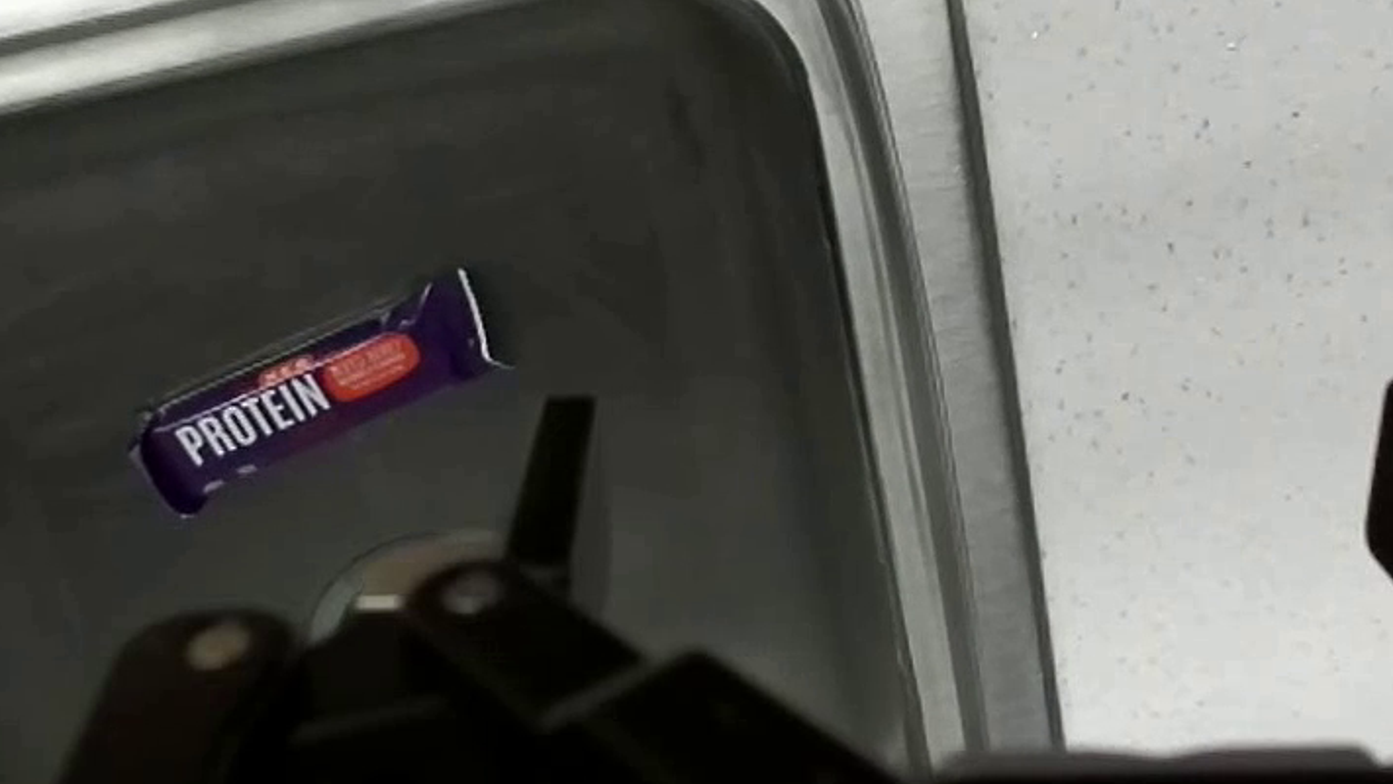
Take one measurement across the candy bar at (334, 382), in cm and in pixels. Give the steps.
Actual size ≈ 14.5 cm
Endpoints: (145, 474), (480, 313)
Size in the image = √((480 − 145)² + (474 − 313)²) = 372 px
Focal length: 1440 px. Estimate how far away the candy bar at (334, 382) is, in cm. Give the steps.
Distance from the camera = focal length × actual size ÷ size in the image = 1440 × 14.5 ÷ 372 = 56.1 cm
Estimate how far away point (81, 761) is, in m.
0.10
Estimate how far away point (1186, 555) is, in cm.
52.9
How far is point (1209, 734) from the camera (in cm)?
57.6
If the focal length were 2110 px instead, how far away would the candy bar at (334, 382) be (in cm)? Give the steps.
Distance from the camera = focal length × actual size ÷ size in the image = 2110 × 14.5 ÷ 372 = 82.2 cm
